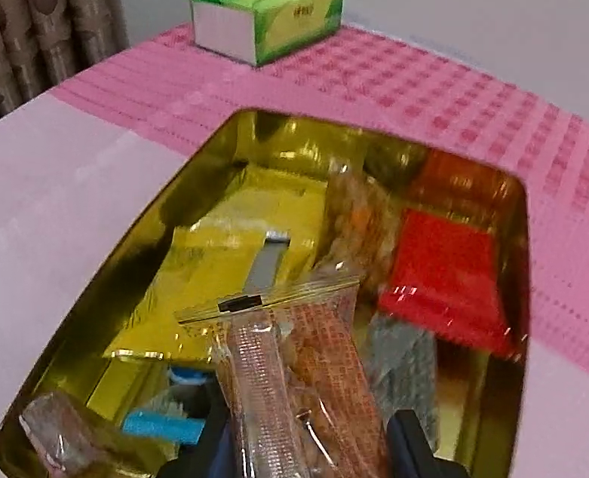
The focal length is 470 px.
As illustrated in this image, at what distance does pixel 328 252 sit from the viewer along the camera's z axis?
0.233 meters

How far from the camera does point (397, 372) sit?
17.5 cm

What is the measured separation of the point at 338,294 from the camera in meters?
0.137

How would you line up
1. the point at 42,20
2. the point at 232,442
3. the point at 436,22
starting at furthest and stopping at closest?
the point at 42,20
the point at 436,22
the point at 232,442

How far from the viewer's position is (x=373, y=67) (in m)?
0.438

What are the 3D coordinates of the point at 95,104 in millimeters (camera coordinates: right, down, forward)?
(-185, -130, 397)

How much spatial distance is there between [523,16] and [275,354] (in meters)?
0.441

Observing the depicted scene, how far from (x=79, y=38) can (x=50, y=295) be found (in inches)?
29.65

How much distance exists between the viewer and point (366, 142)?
274 millimetres

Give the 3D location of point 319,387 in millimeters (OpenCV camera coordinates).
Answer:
(6, 37, 113)

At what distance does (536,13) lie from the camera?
14.93 inches

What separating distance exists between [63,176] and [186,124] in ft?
0.348

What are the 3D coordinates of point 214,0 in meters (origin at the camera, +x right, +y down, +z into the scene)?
(-0.080, -0.240, 0.417)

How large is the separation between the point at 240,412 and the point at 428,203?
0.211m

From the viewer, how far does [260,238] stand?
237mm

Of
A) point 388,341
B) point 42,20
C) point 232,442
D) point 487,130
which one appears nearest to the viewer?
point 232,442

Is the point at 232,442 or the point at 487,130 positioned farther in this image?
the point at 487,130

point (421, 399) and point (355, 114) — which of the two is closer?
point (421, 399)

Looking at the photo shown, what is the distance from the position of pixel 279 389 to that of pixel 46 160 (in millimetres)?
320

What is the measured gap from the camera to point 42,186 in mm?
317

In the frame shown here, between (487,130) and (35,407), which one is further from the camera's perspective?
(487,130)

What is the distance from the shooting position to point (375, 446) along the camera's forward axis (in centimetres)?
10.6

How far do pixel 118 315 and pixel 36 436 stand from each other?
7.9cm
